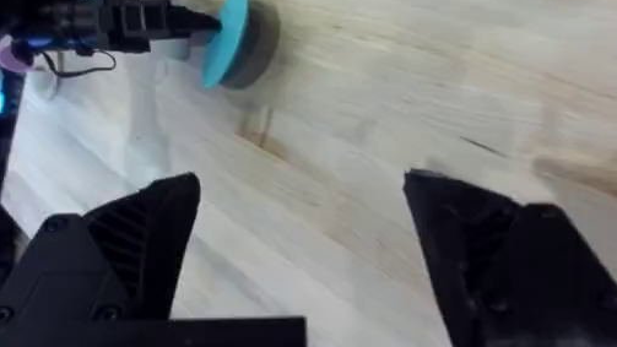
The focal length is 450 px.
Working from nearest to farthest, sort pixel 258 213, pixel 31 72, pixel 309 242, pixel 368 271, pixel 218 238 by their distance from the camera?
pixel 368 271 < pixel 309 242 < pixel 258 213 < pixel 218 238 < pixel 31 72

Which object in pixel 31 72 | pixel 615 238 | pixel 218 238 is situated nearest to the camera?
pixel 615 238

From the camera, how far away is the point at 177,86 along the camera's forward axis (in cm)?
56.9

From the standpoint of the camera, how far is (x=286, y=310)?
18.55 inches

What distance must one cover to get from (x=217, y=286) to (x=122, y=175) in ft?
0.77

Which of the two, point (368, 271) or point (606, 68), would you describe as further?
point (368, 271)

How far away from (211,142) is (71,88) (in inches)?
13.63

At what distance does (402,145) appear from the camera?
394mm

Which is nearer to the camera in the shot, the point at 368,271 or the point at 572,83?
the point at 572,83

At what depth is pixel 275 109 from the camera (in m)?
0.48

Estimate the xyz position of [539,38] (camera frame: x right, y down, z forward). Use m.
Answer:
(0.171, -0.101, 0.332)

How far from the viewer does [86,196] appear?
697 mm

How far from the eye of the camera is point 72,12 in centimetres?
47.8

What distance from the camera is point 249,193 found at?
49.9 centimetres

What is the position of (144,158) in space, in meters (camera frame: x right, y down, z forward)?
(-0.225, -0.020, 0.610)

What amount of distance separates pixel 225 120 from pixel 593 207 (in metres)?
0.37

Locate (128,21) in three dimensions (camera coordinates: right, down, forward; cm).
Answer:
(-19.2, -16.2, 46.6)

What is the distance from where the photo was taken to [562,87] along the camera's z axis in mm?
324

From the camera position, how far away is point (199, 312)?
1.800 ft

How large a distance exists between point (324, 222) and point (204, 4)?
12.19 inches

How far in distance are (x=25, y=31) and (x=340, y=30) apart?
13.66 inches

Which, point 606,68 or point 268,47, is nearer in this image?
point 606,68

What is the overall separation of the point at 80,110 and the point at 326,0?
473mm
